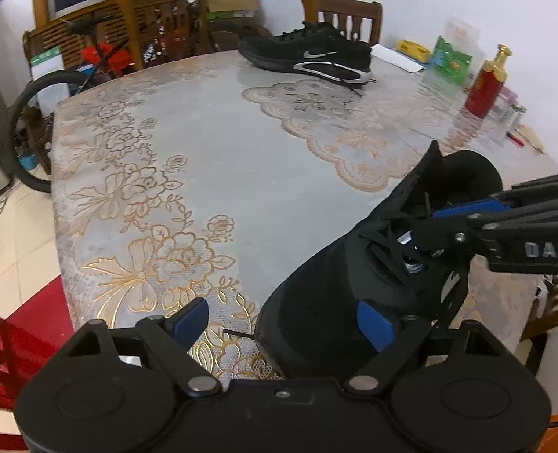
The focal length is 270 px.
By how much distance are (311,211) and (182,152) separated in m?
0.18

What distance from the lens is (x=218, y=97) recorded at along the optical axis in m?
0.42

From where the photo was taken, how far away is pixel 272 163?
1.081 feet

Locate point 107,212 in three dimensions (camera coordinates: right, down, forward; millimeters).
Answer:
(-186, -18, 257)

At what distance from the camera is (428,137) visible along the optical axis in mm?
443

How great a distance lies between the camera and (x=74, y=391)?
0.04 m

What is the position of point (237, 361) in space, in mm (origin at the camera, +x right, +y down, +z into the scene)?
(-32, 101, 188)

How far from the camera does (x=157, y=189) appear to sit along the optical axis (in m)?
0.28

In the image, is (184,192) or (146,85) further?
(146,85)

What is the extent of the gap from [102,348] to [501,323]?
14.18 inches

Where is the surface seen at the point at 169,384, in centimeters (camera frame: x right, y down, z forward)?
(-2.7, 3.8, 5.5)

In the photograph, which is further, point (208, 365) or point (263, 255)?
point (263, 255)

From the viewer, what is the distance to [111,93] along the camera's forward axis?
426mm

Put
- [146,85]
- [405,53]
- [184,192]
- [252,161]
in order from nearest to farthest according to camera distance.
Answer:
1. [184,192]
2. [252,161]
3. [146,85]
4. [405,53]

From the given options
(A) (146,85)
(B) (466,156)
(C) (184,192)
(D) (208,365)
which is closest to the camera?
(D) (208,365)

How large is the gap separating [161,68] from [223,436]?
0.67 meters

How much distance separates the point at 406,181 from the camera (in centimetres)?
18.9

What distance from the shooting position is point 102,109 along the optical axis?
38.8 cm

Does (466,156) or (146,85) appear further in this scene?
(146,85)

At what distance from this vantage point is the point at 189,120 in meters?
0.37

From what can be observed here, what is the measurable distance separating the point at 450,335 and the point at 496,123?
3.073ft

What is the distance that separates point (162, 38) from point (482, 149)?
1.48 metres

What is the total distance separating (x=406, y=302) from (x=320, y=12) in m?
0.97
